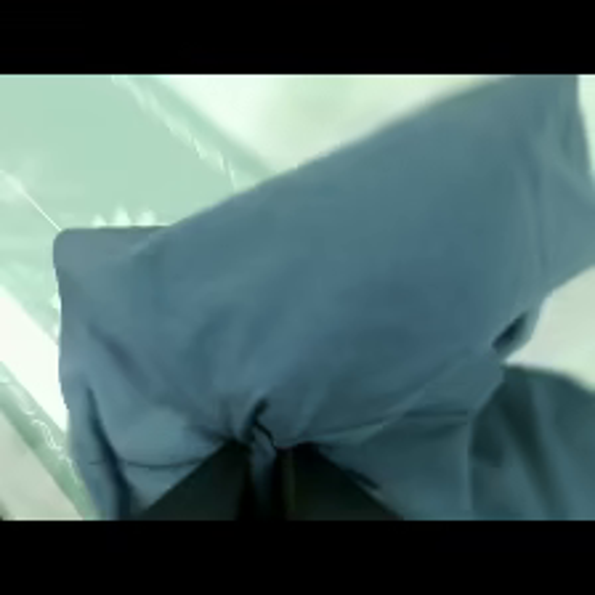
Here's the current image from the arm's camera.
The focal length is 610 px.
Find the depth of the point at column 17, row 118. Answer: Roughly 50.1 centimeters
What is the true 3D distance from the point at column 46, row 163 to the point at column 49, row 211? Answer: Roughly 4.0 centimeters
From the camera's viewpoint, is the point at column 336, row 99 closer in than the point at column 49, row 468? Write 1 for yes and 0 for no. Answer: 1
The point at column 33, row 104 to the point at column 17, row 118, how far? Answer: Roughly 1.8 centimeters
What's the straight distance from the point at column 27, row 282 over to the point at column 336, row 99? Answer: Roughly 27.0 centimeters
